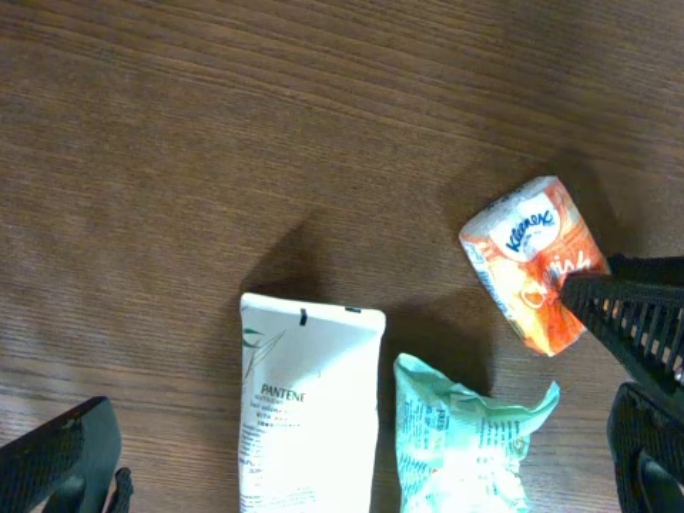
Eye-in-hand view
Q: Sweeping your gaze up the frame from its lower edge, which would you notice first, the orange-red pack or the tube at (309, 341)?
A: the tube
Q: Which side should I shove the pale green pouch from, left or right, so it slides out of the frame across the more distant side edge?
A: right
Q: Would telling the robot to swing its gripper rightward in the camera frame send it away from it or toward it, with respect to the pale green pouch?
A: toward it
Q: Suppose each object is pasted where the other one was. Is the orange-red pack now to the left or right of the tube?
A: left
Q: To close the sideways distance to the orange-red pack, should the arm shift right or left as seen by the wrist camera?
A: right
